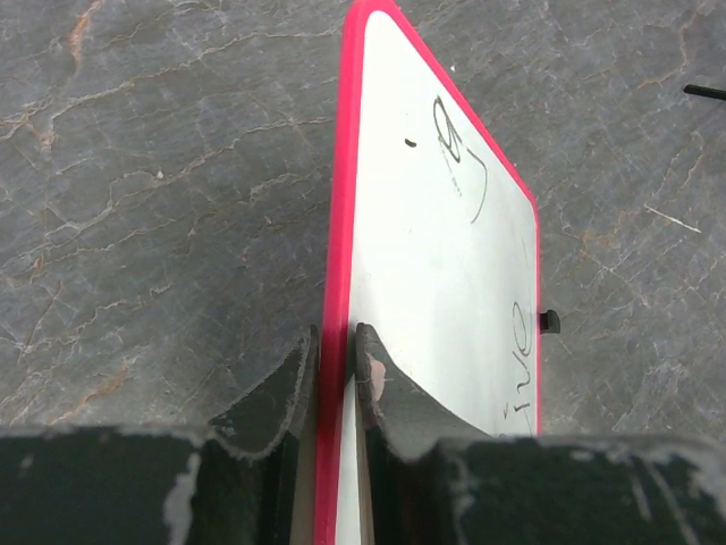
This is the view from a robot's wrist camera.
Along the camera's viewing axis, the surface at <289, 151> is 14.1 inches out.
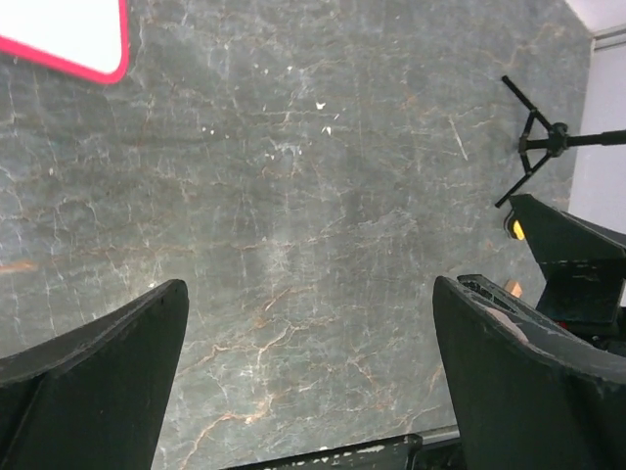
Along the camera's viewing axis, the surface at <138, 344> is 4.2 inches out.
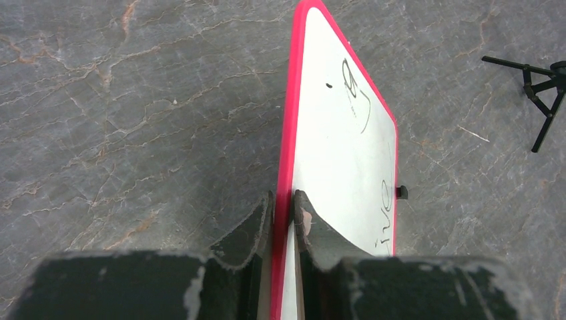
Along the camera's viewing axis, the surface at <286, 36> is 15.1 inches out.
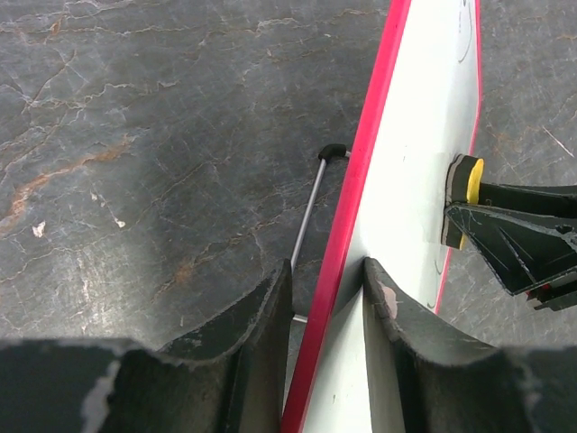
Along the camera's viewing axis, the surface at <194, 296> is 12.1 inches out.
